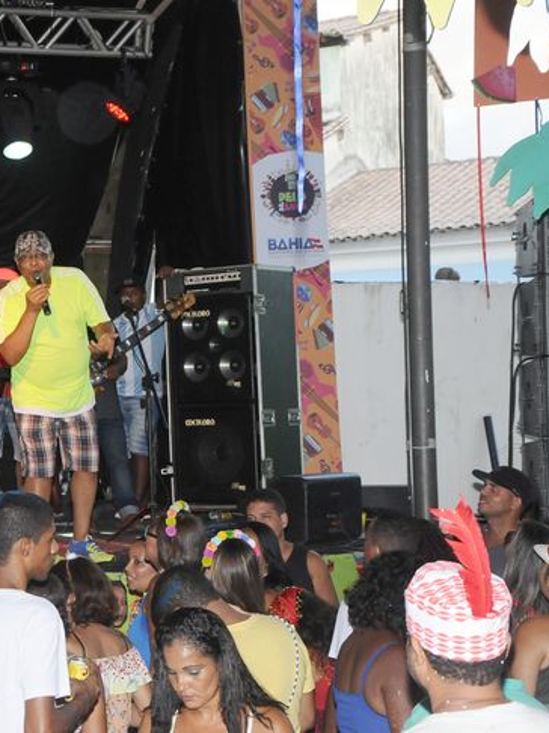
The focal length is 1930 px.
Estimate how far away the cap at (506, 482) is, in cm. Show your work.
Edge pixels: (474, 469), (537, 504)
True span across the line of sight ≈ 27.6 cm
Span in the image = √((537 - 474)² + (504 - 469)²) = 72 px
Distance = focal length · true span / span in the image = 1930 · 27.6 / 72 = 739.8 cm
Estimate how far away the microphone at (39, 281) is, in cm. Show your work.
Edge pixels: (40, 272), (45, 315)
True span across the line of sight ≈ 20.9 cm
Span in the image = √((45 - 40)² + (315 - 272)²) = 43 px
Distance = focal length · true span / span in the image = 1930 · 20.9 / 43 = 938.1 cm
